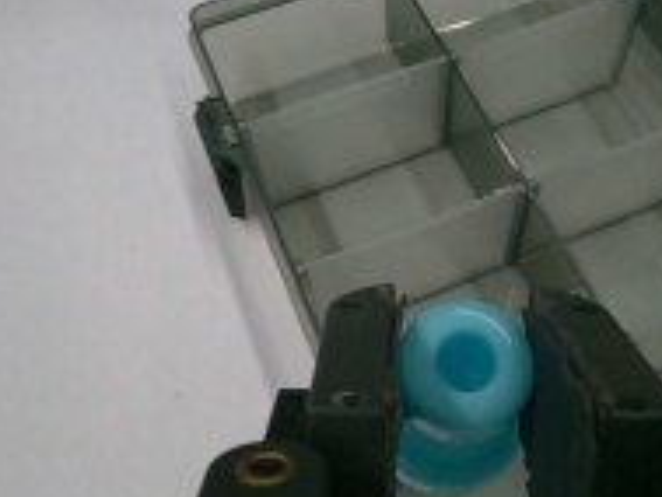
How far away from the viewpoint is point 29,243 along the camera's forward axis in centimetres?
25.2

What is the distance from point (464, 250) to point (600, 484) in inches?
5.82

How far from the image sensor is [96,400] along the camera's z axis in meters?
0.223

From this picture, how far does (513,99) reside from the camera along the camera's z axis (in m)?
0.245

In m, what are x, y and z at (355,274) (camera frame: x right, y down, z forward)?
(0.007, 0.007, 0.199)

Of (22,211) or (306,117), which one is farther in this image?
(22,211)

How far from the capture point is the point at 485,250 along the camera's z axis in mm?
215

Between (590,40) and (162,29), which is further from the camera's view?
(162,29)

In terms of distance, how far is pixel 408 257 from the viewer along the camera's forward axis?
20.1 cm

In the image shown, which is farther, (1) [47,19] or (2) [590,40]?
(1) [47,19]

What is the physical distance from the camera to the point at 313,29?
0.252m

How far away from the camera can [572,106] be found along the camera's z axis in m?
0.255

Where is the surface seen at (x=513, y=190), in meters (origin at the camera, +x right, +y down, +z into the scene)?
(0.047, -0.015, 0.194)

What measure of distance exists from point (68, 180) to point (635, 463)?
233mm

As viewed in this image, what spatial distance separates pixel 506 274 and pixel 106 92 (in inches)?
6.15

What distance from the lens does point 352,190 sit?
0.248 meters

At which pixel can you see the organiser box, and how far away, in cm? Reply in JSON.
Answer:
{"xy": [621, 201], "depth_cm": 22.2}

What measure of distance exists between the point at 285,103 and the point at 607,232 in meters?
0.116
